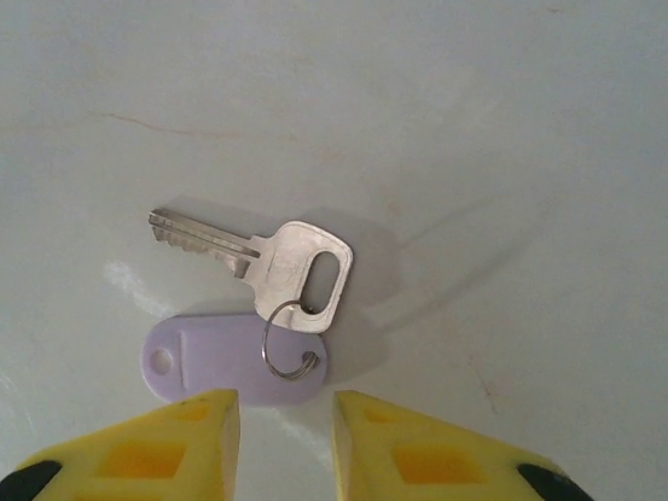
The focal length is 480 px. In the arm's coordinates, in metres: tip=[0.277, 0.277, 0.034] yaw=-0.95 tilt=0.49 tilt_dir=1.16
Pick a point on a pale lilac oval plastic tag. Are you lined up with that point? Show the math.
Pale lilac oval plastic tag: at (221, 361)
Spot straight below the gripper: (308, 378)
Offset right in the image ≈ -0.023 m
Offset up in the image ≈ 0.002 m
Image right, in the arm's axes = (cos(yaw), sin(yaw)) = (cos(-0.95), sin(-0.95)) = (0.582, -0.813)
Image up, in the arm's axes = (-sin(yaw), cos(yaw)) = (0.813, 0.582)
Move = offset right × image right + offset up × image up = -0.023 × (0.582, -0.813) + 0.002 × (0.813, 0.582) = (-0.012, 0.020) m
Target = tip + move = (0.277, 0.277) + (-0.012, 0.020) = (0.265, 0.297) m
Length of the move = √((-0.012)² + 0.020²) = 0.023 m
Lined up (within 0.02 m)? 0.023 ≥ 0.02, so no
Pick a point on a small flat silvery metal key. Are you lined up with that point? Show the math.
Small flat silvery metal key: at (257, 254)
Spot straight below the gripper: (308, 378)
Offset right in the image ≈ -0.013 m
Offset up in the image ≈ 0.029 m
Image right, in the arm's axes = (cos(yaw), sin(yaw)) = (cos(-0.95), sin(-0.95)) = (0.582, -0.813)
Image up, in the arm's axes = (-sin(yaw), cos(yaw)) = (0.813, 0.582)
Move = offset right × image right + offset up × image up = -0.013 × (0.582, -0.813) + 0.029 × (0.813, 0.582) = (0.016, 0.027) m
Target = tip + move = (0.277, 0.277) + (0.016, 0.027) = (0.293, 0.304) m
Length of the move = √(0.016² + 0.027²) = 0.031 m
Lined up (within 0.02 m)? 0.031 ≥ 0.02, so no
